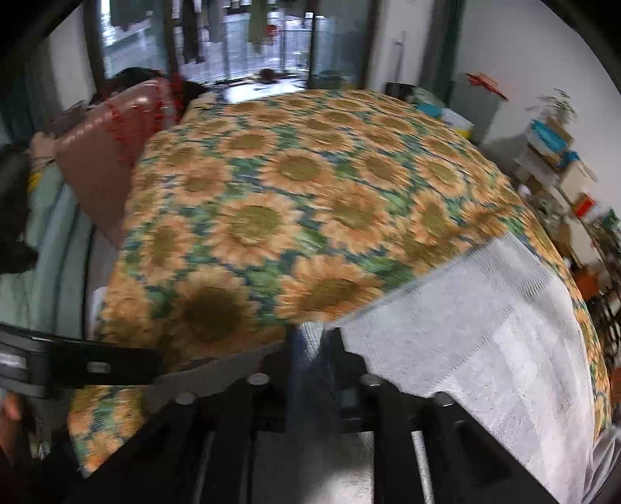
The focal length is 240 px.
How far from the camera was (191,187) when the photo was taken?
0.766 ft

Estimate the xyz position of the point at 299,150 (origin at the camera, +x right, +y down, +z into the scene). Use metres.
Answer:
(-0.015, -0.147, 0.268)

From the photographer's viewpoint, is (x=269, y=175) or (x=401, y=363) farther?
(x=269, y=175)

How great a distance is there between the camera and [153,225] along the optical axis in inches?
8.15

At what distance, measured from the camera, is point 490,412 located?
0.102 meters

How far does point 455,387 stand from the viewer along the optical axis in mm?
116

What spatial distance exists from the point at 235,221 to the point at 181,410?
17.3 cm

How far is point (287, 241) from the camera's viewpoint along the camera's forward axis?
19.8cm

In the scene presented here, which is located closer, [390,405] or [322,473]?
[390,405]

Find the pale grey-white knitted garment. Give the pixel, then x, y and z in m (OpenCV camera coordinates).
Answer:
(496, 333), at (0.138, 0.047, 0.134)

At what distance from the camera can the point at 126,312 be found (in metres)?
0.161

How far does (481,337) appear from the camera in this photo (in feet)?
0.441

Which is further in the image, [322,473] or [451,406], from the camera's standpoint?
[322,473]

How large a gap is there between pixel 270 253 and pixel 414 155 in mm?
240

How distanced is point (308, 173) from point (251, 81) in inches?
113.16

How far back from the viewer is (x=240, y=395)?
76mm

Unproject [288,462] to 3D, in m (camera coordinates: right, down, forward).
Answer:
(-0.013, 0.109, 0.102)
